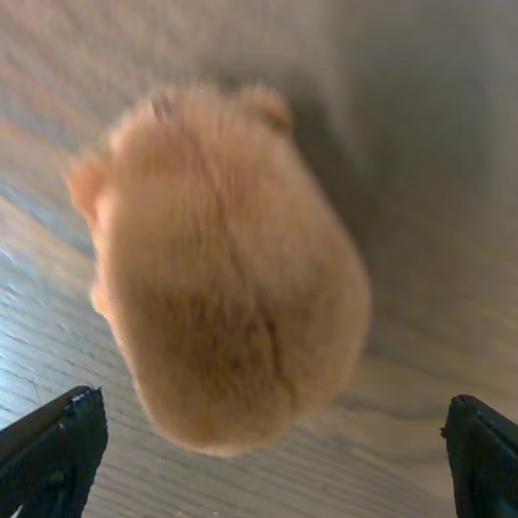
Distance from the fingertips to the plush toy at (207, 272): 0.047 meters.
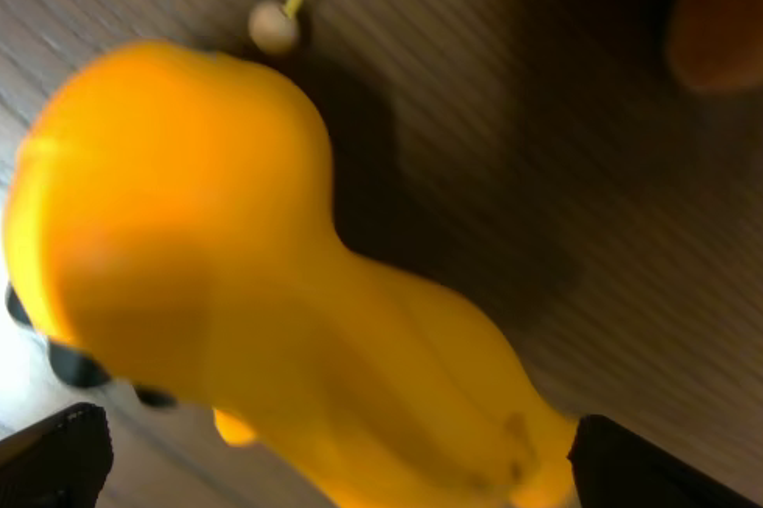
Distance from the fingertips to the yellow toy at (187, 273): 0.043 meters.
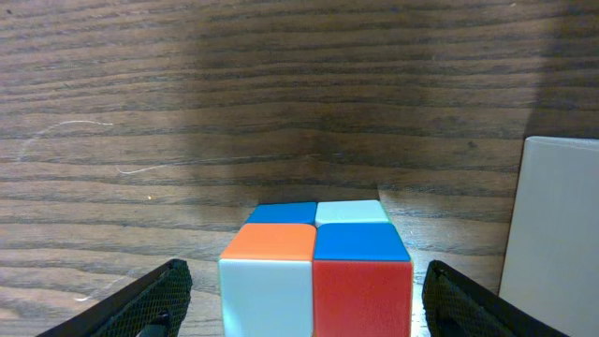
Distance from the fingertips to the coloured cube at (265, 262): 0.023 meters.
